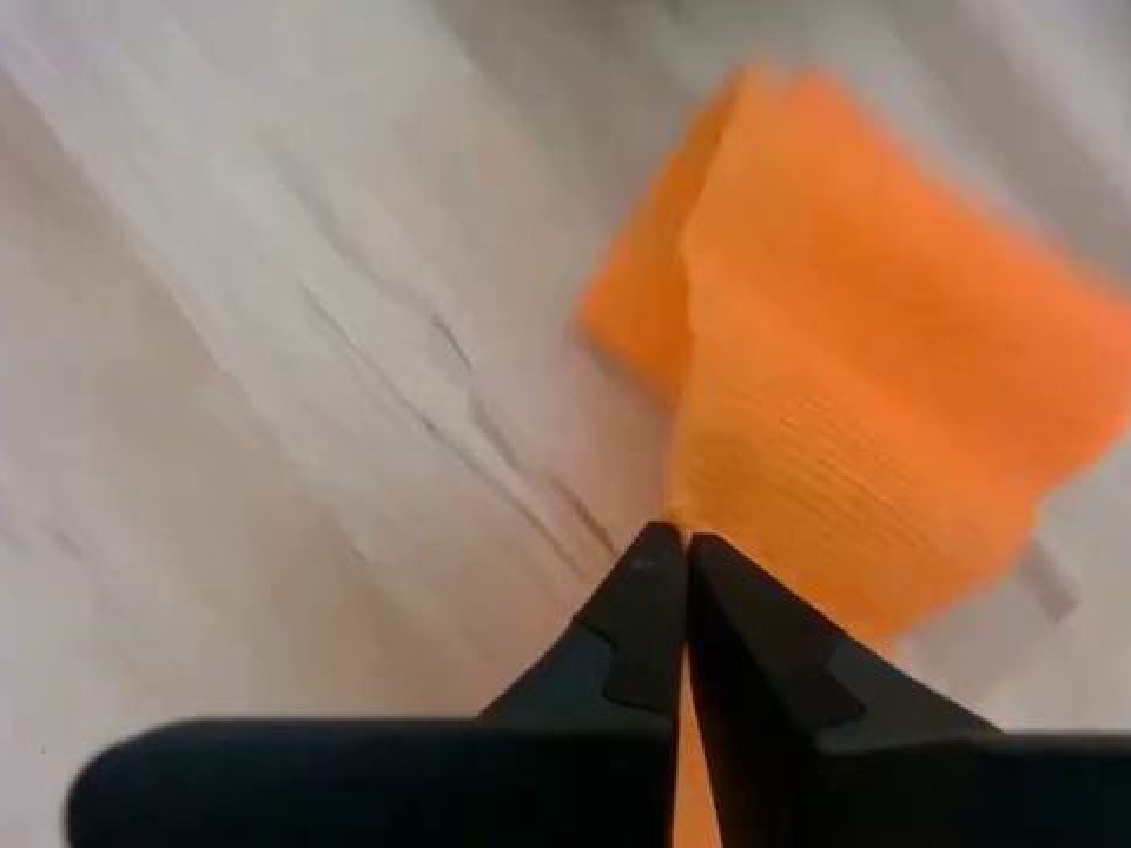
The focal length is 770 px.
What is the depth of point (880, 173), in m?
0.175
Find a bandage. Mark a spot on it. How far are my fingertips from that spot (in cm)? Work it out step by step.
Where the fingertips would meet: pixel (689, 557), depth ≈ 10.9 cm
Bandage: pixel (870, 448), depth ≈ 16.1 cm
Forward = object depth - fingertip depth = 16.1 - 10.9 = 5.2 cm
Right of the fingertips ≈ 4.4 cm
Down from the fingertips ≈ -1.4 cm
Total distance = √(forward² + right² + down²) = √(5.2² + 4.4² + (-1.4)²) = 7.0 cm
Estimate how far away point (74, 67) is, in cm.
17.1
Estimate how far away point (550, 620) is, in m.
0.170
